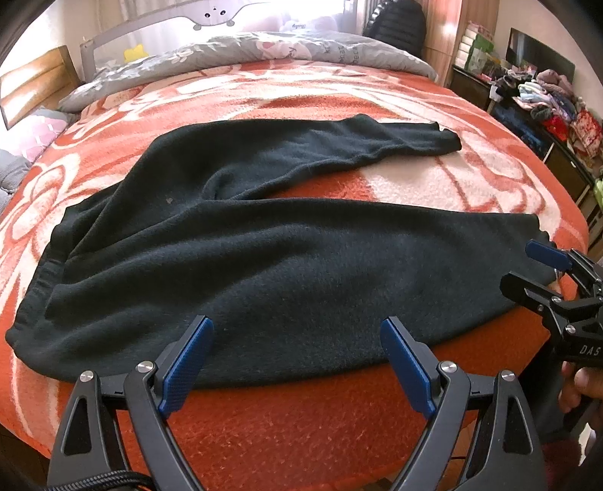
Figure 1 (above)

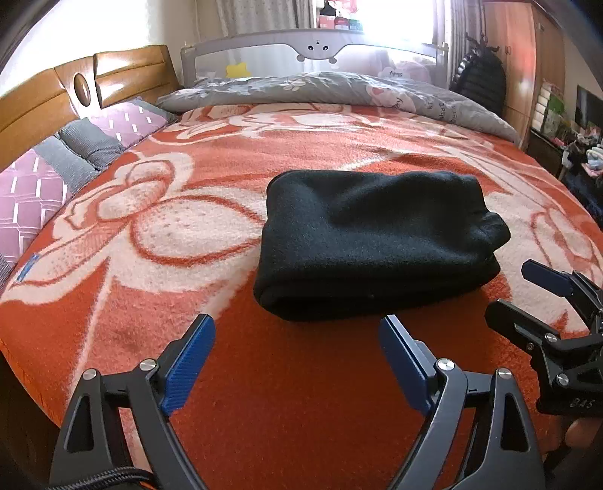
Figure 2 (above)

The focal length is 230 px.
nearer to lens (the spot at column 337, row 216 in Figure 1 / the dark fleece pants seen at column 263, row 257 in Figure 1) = the dark fleece pants seen at column 263, row 257 in Figure 1
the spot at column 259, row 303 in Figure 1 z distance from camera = 15.3 cm
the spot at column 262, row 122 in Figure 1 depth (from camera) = 29.5 cm
